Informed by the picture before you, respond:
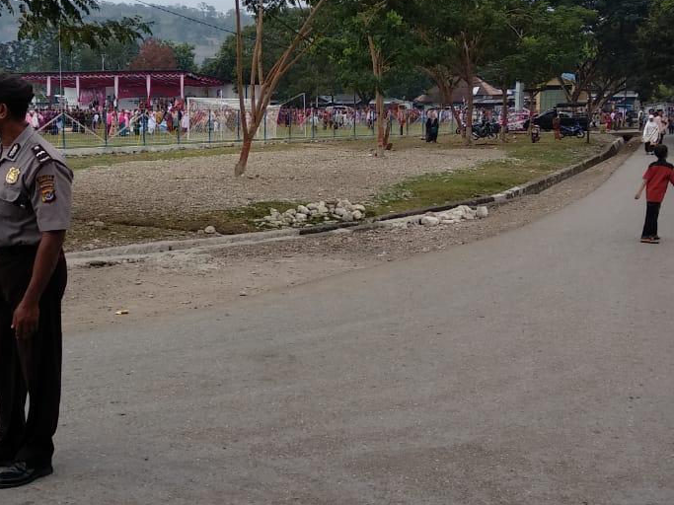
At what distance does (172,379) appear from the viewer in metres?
5.75

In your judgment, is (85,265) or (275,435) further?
(85,265)

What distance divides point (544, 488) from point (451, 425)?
2.82 ft

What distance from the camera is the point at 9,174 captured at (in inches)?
151

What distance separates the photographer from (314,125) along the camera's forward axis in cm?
4284

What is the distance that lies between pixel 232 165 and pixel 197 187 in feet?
19.5

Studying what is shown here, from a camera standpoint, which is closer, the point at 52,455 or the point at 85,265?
the point at 52,455

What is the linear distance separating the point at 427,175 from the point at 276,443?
1825 cm

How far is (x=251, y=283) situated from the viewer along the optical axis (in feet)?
30.3

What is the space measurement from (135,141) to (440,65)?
13.5 metres

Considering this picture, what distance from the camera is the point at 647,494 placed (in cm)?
417

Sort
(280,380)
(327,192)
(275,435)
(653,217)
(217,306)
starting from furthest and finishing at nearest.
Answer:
1. (327,192)
2. (653,217)
3. (217,306)
4. (280,380)
5. (275,435)

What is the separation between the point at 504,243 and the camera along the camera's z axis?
12098 millimetres

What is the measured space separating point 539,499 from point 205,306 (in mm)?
4483

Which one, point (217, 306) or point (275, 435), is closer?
point (275, 435)

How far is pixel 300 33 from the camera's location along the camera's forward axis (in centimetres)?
1908

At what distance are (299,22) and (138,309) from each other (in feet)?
49.4

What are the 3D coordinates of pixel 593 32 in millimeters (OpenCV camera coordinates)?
(13818, -11954, 53410)

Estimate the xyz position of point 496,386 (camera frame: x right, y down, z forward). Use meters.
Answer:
(0.93, 0.78, 5.75)

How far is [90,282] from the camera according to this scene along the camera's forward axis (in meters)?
9.00

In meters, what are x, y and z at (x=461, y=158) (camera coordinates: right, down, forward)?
(3.74, -2.87, 29.69)

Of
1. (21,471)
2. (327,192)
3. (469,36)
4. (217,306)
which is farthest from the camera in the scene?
(469,36)

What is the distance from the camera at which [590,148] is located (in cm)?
3926
